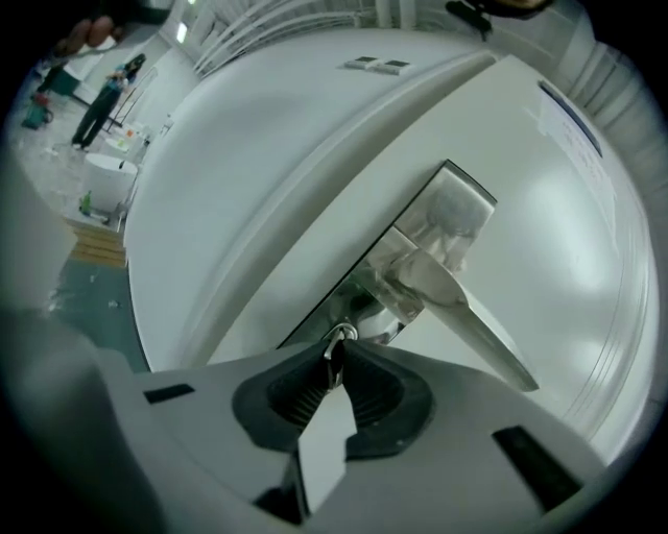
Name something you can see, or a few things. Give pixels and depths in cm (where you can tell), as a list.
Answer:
- small metal key (336,336)
- white door (553,197)
- lock (361,304): 12.8 cm

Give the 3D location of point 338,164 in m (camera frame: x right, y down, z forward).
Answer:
(0.005, -0.139, 0.200)

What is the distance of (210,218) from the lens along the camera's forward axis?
0.28 meters

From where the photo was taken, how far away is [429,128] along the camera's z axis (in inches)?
5.38

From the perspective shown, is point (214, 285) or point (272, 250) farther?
point (214, 285)

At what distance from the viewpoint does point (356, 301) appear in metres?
0.13

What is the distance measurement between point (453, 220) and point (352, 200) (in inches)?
3.70

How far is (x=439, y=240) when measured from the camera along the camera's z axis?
0.404ft

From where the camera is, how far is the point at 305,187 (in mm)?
208

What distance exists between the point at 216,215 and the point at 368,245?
1.059ft

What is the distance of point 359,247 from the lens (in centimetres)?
13.7

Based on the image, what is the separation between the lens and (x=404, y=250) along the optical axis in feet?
0.41

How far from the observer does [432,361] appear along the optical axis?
6.5 cm

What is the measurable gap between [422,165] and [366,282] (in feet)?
0.42

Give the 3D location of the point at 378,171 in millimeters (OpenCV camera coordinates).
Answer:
(43, -92, 141)

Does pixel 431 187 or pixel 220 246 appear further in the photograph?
pixel 220 246

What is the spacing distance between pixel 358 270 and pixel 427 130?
0.602ft

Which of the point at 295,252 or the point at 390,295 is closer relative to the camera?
the point at 390,295
